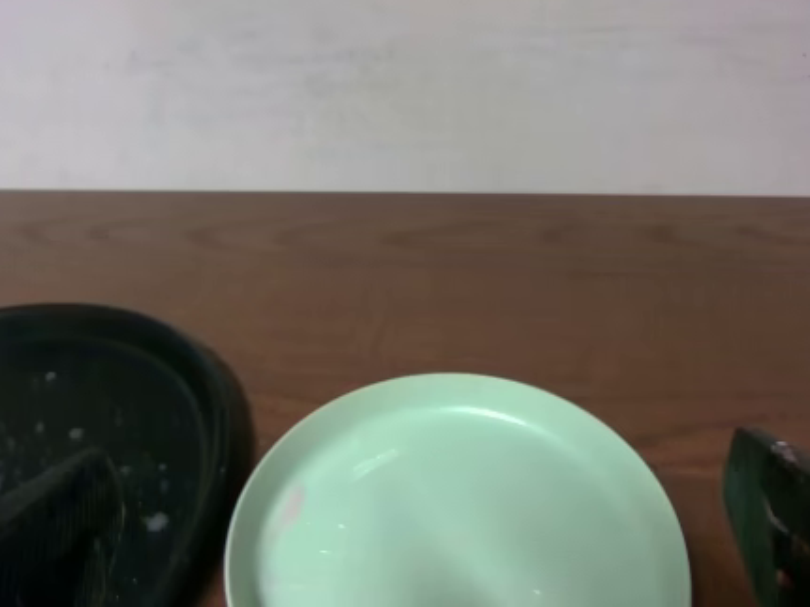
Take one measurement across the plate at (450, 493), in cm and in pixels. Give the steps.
Real span ≈ 19.0 cm
Opposite edges: (243, 490), (662, 490)
Span in pixels = 662 - 243 = 419 px
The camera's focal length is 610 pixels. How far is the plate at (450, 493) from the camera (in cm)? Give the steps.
Distance = focal length * real span / span in pixels = 610 * 19.0 / 419 = 27.7 cm
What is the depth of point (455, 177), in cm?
62.5
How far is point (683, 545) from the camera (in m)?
0.245
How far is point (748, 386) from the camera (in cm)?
35.8
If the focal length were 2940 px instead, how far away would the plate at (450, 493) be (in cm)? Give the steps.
Distance = focal length * real span / span in pixels = 2940 * 19.0 / 419 = 133.3 cm
